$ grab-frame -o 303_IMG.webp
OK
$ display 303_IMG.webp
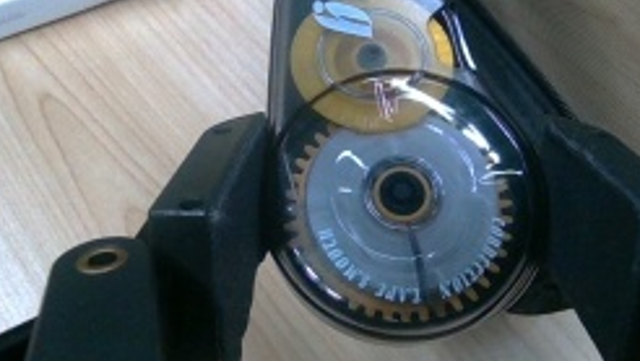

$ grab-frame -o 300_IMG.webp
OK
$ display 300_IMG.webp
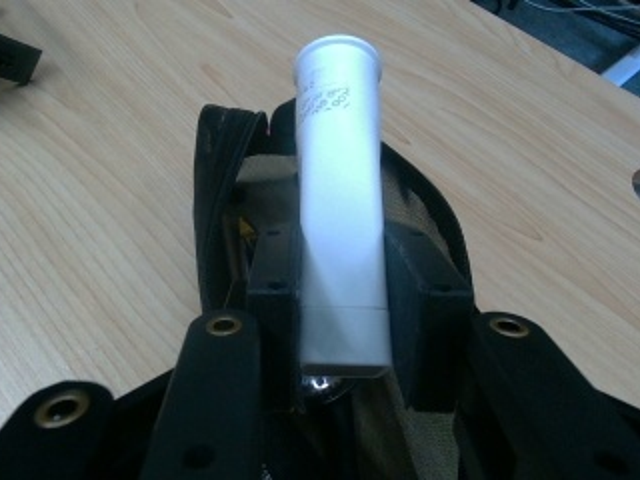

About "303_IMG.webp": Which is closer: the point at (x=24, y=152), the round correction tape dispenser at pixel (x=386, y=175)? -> The round correction tape dispenser at pixel (x=386, y=175)
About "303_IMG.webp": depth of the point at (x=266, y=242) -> 9.5 centimeters
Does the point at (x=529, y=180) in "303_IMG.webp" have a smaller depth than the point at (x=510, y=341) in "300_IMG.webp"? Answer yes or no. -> No
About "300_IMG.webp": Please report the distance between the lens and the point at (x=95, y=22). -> 31.1 centimeters
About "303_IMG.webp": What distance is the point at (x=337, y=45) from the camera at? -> 10.6 centimeters
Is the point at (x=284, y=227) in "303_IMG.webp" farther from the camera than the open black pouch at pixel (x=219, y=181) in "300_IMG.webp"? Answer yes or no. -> No
